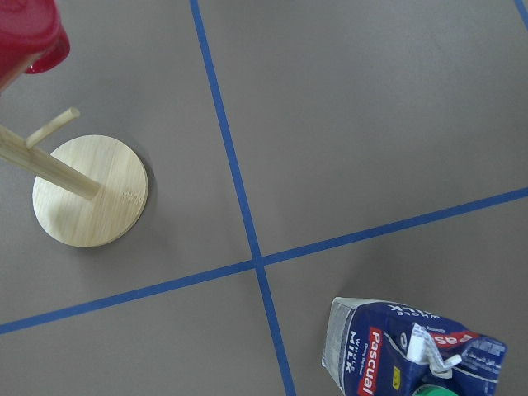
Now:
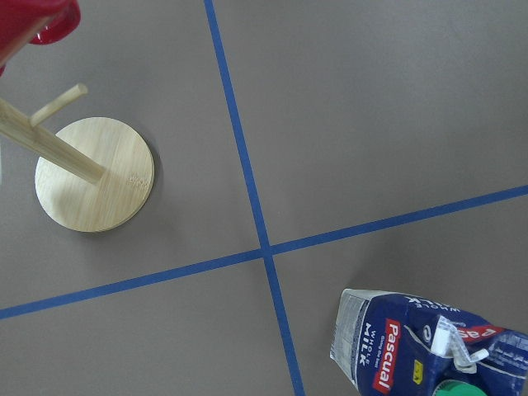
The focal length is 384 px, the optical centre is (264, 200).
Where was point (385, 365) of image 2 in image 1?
[369, 371]
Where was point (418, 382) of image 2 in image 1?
[397, 387]
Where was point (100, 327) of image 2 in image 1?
[97, 340]
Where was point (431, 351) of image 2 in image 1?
[407, 357]
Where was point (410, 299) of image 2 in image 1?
[392, 307]
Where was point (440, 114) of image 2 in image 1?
[425, 124]
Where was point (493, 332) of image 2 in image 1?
[470, 337]
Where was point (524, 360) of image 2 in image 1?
[495, 364]
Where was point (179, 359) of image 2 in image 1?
[174, 369]
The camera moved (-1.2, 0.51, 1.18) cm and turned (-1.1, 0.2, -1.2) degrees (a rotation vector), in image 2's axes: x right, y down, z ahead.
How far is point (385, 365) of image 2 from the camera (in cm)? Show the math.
In image 1: (369, 371)
Lens distortion: small
Corrected for the turn = (369, 371) rotated by (1.1, -0.2, 1.2) degrees = (363, 364)
Parallax in x = 363 - 385 = -22 px
Pixels from centre = 363 - 264 = 99 px
Depth = (focal length * move right - pixels from centre * move ahead) / parallax = (384 * (-1.2) - 99 * 1.18) / (-22) = (-460.8 - 116.82) / (-22) = -577.62 / (-22) = 26.3 cm
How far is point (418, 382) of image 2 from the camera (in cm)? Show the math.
In image 1: (397, 387)
Lens distortion: small
Corrected for the turn = (397, 387) rotated by (1.1, -0.2, 1.2) degrees = (390, 380)
Parallax in x = 390 - 418 = -28 px
Pixels from centre = 390 - 264 = 126 px
Depth = (focal length * move right - pixels from centre * move ahead) / parallax = (384 * (-1.2) - 126 * 1.18) / (-28) = (-460.8 - 148.68) / (-28) = -609.48 / (-28) = 21.8 cm
